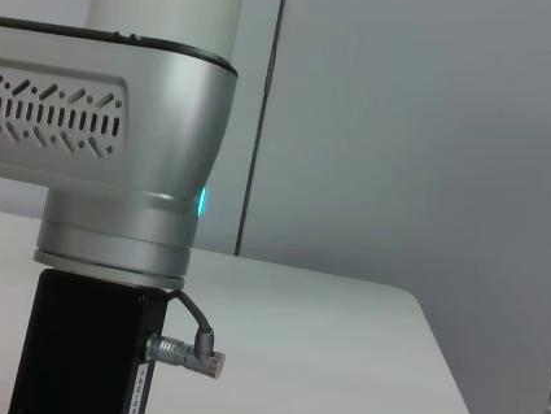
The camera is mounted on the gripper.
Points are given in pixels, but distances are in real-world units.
* **the point at (508, 207) distance from the point at (18, 328):** 51.9 cm.
* **farther-by the point at (550, 238) vs the point at (18, 328):** 29.3 cm.
* **more distant of the point at (202, 88) / the point at (259, 402):** The point at (259, 402).
* **the point at (12, 358) depth (from camera):** 51.5 cm.
* **camera range to the point at (154, 153):** 24.7 cm.
